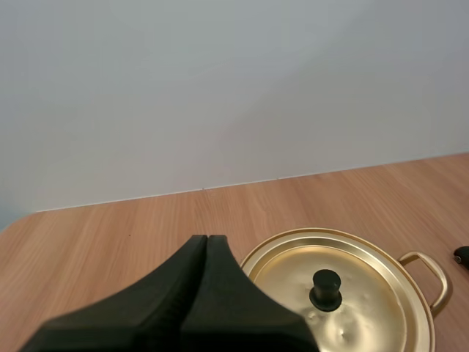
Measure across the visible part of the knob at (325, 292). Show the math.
True span ≈ 3.4 cm
Endpoints: (325, 269), (325, 311)
Span in pixels = 311 - 269 = 42 px
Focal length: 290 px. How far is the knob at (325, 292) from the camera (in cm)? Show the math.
Distance from the camera = focal length × true span / span in pixels = 290 × 3.4 / 42 = 23.5 cm
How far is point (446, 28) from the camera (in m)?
0.41
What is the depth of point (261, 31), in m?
0.38
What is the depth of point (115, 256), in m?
0.41
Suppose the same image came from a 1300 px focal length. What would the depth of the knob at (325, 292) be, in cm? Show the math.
Distance from the camera = focal length × true span / span in pixels = 1300 × 3.4 / 42 = 105.2 cm
